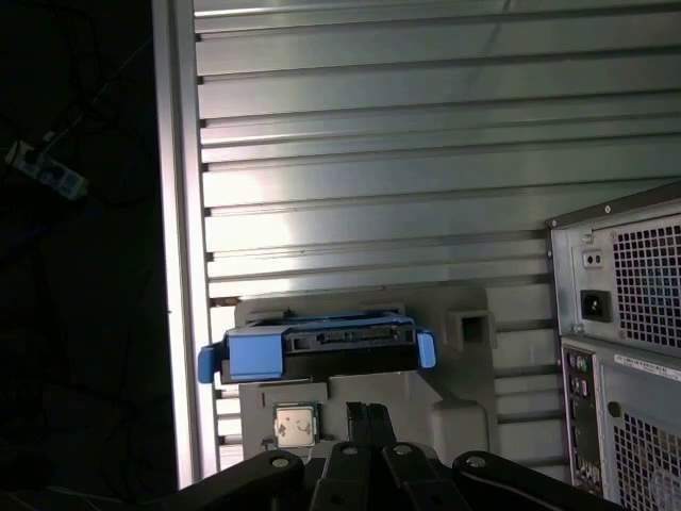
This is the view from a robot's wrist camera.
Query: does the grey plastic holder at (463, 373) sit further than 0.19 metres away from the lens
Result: yes
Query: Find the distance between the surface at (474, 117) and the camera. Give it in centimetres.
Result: approximately 37.6 centimetres
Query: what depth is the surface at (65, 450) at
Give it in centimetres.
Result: approximately 116.4 centimetres
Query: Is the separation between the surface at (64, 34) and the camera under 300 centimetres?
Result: yes
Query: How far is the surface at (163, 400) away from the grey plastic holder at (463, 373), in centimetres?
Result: approximately 105.4 centimetres
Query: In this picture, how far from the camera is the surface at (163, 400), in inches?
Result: approximately 46.2 inches
